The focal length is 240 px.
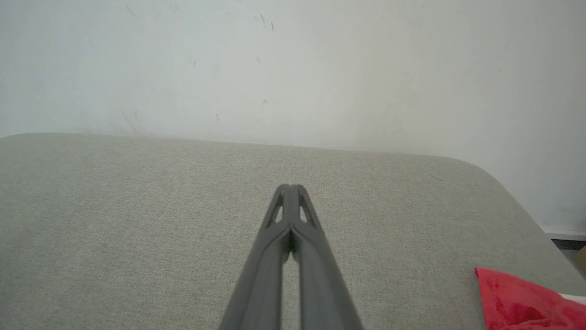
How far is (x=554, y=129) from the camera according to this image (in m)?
0.489

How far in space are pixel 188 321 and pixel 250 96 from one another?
0.449 metres

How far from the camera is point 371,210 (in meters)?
0.303

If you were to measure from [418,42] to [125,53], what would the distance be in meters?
0.617

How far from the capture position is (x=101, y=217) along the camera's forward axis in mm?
278

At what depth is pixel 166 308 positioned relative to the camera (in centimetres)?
20.2

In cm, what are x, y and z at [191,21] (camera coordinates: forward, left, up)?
(46.3, 20.3, 28.6)

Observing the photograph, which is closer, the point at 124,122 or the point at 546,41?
the point at 546,41

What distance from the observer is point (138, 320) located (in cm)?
19.4

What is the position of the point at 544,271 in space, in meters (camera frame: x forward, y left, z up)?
(0.245, -0.270, -0.115)

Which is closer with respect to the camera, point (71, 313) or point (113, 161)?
point (71, 313)

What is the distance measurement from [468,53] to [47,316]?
67.7 centimetres

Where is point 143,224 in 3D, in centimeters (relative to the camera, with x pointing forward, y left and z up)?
(27.1, 17.0, -6.8)

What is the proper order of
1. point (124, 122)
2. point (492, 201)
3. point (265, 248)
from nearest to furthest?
point (265, 248)
point (492, 201)
point (124, 122)

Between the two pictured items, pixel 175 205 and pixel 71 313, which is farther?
pixel 175 205

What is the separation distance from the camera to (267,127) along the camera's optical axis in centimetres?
58.3

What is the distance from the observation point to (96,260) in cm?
23.4

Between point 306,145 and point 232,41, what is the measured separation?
282 millimetres

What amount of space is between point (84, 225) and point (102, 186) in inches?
2.95

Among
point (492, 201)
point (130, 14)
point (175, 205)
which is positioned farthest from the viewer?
point (130, 14)

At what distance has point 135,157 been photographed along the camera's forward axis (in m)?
0.400

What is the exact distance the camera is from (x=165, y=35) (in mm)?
487

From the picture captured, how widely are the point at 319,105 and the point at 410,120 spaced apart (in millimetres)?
202
